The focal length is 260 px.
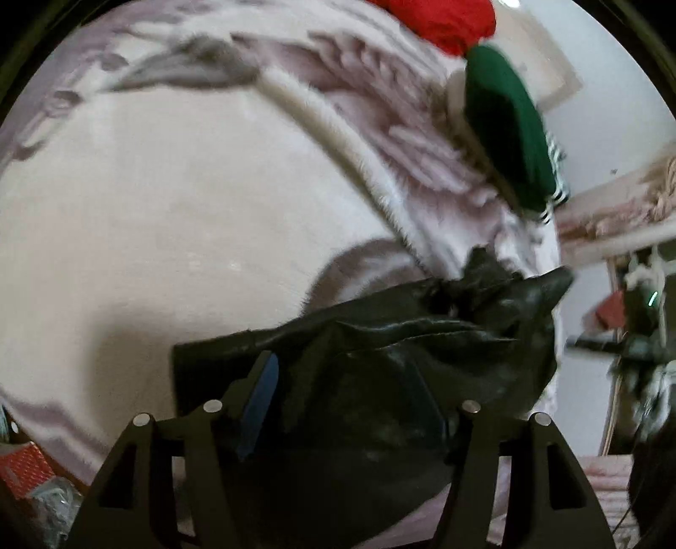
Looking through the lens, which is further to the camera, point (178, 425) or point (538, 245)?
point (538, 245)

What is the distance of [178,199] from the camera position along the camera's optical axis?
0.156 meters

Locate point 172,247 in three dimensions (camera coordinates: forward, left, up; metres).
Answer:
(0.151, 0.118, 0.028)

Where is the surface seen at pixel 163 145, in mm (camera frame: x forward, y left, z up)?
(153, 148, 118)

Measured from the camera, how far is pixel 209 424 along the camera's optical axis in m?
0.065

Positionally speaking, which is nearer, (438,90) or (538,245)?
(438,90)

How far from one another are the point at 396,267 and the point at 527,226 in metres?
0.575

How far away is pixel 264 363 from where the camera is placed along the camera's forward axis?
104 millimetres

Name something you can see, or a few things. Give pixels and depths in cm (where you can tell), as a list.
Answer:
- black leather jacket (352, 394)
- white fluffy blanket (168, 210): 15.2 cm
- green garment (507, 131): 35.7 cm

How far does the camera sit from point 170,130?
157mm

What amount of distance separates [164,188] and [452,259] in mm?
344

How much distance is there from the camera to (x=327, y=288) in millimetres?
223

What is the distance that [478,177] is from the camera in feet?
1.472

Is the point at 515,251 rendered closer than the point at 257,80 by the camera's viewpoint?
No

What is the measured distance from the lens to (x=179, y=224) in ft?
0.510

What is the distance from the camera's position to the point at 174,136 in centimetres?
15.8

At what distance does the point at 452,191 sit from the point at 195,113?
377mm

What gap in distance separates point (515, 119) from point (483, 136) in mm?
80
